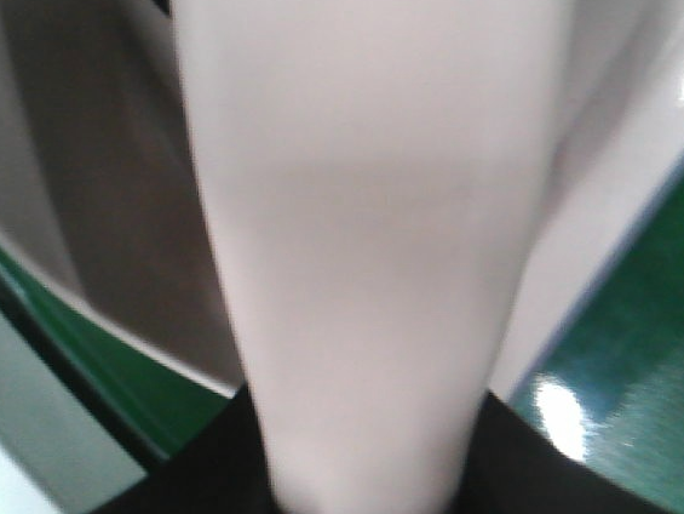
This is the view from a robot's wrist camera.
Input: Which lies at the greater depth: the point at (392, 153) or the point at (621, 306)? Answer in a sentence.
Output: It would be the point at (621, 306).
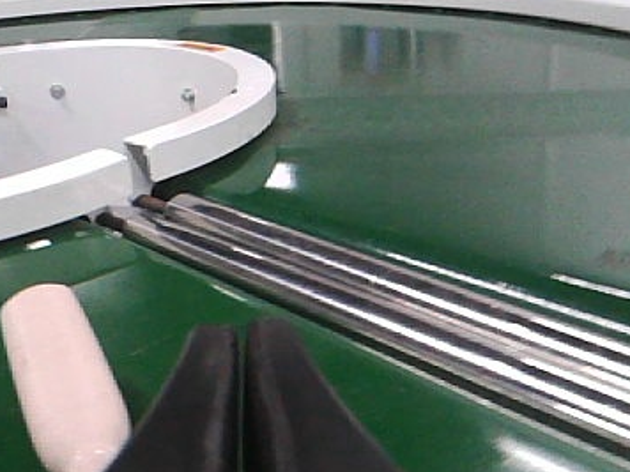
Input: Which lies at the greater depth: the point at (117, 124) or the point at (409, 380)? Answer in a sentence.
Output: It would be the point at (117, 124).
